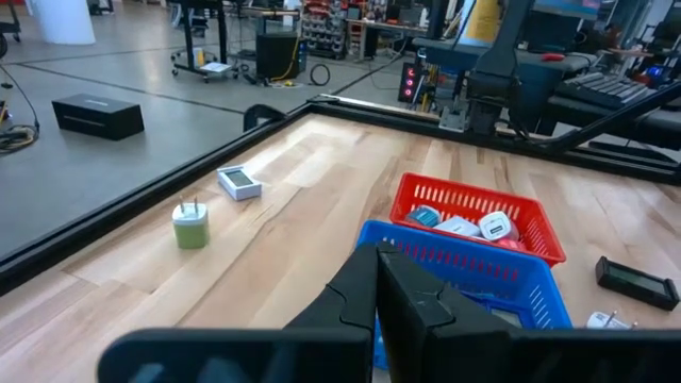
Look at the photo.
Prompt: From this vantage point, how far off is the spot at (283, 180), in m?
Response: 0.477 m

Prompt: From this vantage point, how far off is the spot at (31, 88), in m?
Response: 3.193 m

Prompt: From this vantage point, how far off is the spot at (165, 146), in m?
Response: 2.462 m

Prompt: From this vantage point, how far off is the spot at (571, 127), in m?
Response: 0.922 m

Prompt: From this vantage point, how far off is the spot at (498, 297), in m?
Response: 0.297 m

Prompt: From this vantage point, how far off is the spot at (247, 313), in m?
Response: 0.275 m

